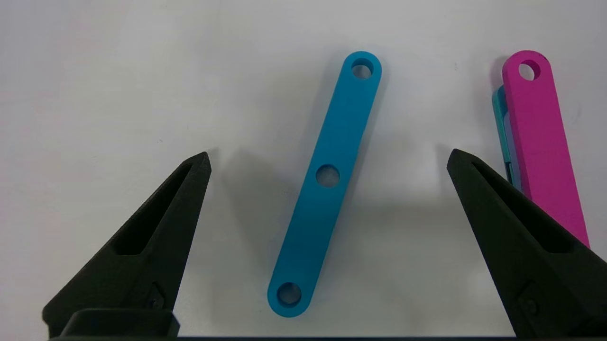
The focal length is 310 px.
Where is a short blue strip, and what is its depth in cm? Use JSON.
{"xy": [326, 182], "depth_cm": 13.6}
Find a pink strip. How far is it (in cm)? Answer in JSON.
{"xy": [540, 142], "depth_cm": 12.9}
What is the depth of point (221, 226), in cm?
13.5
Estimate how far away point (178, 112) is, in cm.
14.4
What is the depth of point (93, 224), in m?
0.14
